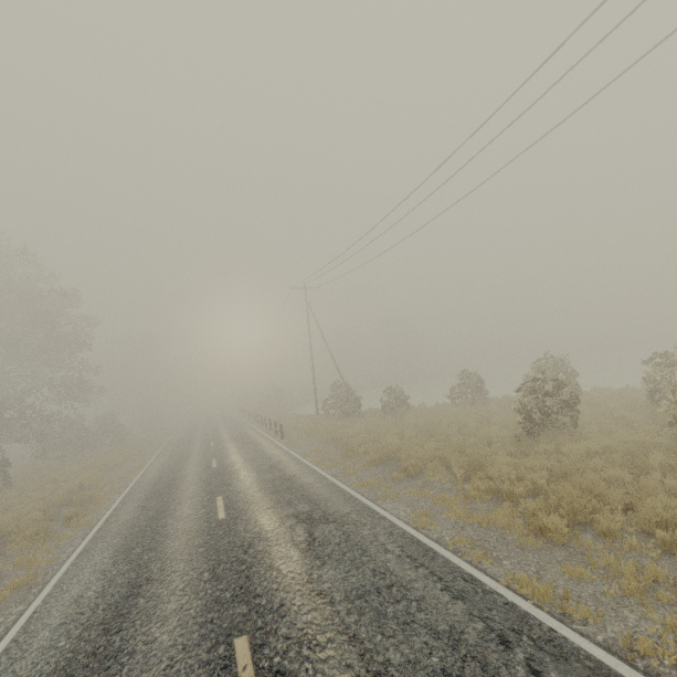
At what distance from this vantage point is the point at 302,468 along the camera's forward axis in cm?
1406

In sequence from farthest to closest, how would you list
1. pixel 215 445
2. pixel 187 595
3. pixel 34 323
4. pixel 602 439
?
pixel 34 323 → pixel 215 445 → pixel 602 439 → pixel 187 595

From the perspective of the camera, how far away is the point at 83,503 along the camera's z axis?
14226mm

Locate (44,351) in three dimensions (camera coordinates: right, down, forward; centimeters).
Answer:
(-2200, 107, 2684)

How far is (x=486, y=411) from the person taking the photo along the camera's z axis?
20503 mm

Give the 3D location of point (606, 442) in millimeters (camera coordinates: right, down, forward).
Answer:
(8031, 3133, 10458)

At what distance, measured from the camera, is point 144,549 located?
8676 millimetres

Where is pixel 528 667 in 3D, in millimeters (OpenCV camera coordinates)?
(2079, 3607, 3848)

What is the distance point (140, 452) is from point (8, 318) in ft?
44.8

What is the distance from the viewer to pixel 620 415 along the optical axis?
13632 millimetres

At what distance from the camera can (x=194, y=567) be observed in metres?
7.28

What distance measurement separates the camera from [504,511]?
7840mm

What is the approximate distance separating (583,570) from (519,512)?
2424mm

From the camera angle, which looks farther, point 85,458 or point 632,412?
point 85,458

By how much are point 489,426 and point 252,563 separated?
12.1m

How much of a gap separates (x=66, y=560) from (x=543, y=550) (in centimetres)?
1111

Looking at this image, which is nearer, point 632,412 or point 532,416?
point 532,416

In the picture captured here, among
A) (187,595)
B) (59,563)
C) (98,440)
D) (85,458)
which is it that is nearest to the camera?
(187,595)

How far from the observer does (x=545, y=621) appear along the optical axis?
14.8ft
